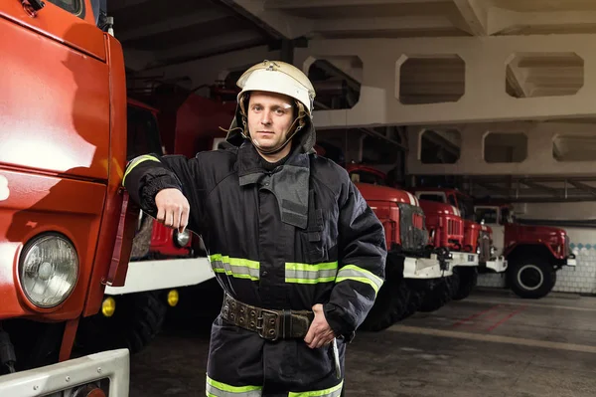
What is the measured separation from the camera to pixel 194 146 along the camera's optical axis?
649 centimetres

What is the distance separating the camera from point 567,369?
6004mm

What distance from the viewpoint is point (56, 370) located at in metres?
1.59

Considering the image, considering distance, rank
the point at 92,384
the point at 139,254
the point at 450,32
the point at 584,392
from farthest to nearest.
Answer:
the point at 450,32, the point at 584,392, the point at 139,254, the point at 92,384

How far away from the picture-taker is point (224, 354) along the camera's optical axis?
6.92ft

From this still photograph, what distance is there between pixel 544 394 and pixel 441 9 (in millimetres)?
5055

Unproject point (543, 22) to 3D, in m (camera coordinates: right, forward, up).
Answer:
(3.10, 8.05, 2.22)

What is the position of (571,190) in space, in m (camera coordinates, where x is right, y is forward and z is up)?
(7.94, 18.53, 0.23)

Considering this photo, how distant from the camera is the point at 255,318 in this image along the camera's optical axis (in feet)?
6.81

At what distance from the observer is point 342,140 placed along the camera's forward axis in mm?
12938

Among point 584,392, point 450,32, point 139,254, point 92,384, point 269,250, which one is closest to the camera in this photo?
point 92,384

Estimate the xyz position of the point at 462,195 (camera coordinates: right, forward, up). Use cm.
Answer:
(350, 1359, 6)

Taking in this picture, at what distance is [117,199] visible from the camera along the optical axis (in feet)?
6.39

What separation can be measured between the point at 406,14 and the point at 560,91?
5541 millimetres

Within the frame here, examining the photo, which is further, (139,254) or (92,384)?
(139,254)

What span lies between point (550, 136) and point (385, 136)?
10.8ft

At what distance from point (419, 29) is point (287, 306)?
7135mm

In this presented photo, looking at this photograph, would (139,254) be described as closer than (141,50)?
Yes

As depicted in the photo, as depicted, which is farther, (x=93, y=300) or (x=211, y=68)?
(x=211, y=68)

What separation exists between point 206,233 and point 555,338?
7.08m

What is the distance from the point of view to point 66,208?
1766mm

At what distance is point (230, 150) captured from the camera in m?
2.30

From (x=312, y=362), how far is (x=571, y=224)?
59.2 ft
